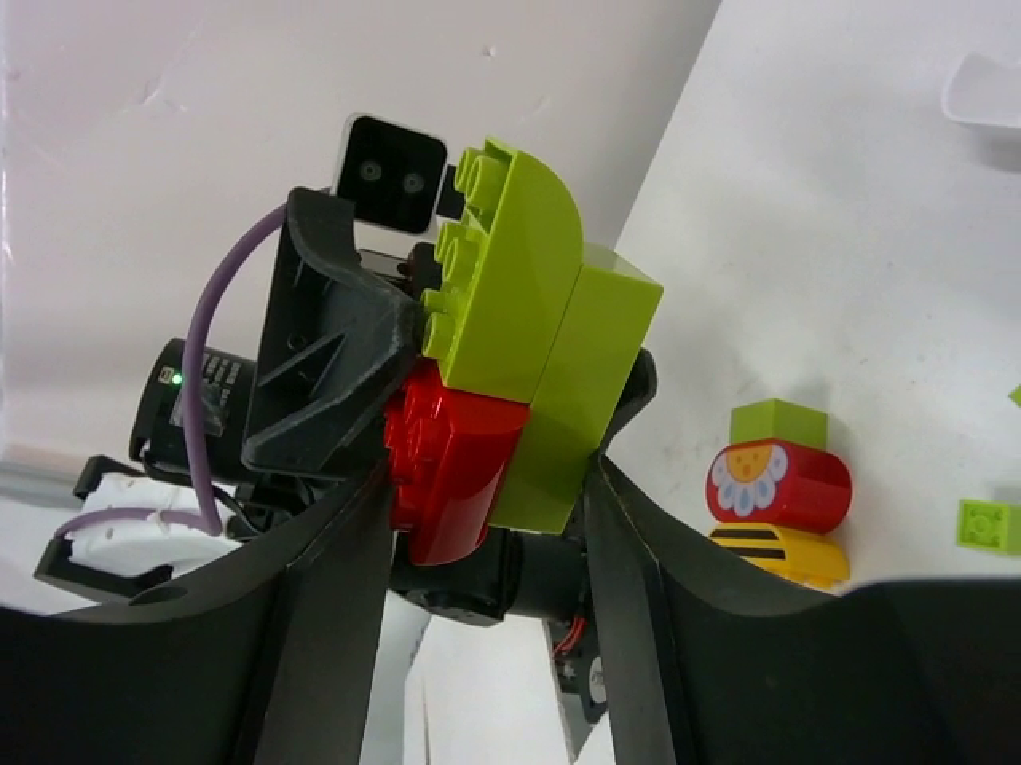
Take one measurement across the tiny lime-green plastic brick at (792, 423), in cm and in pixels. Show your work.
Real size ≈ 4.3 cm
Opposite edges: (731, 419), (826, 426)
Apparent size = √((826 - 731)² + (426 - 419)²) = 95 px
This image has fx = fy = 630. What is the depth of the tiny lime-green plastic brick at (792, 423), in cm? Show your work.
Distance from the camera = focal length × real size / apparent size = 630 × 4.3 / 95 = 28.5 cm
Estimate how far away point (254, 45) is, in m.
0.54
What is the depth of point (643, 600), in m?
0.08
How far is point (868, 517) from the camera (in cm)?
26.2
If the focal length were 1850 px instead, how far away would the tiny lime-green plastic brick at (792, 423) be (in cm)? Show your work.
Distance from the camera = focal length × real size / apparent size = 1850 × 4.3 / 95 = 83.7 cm
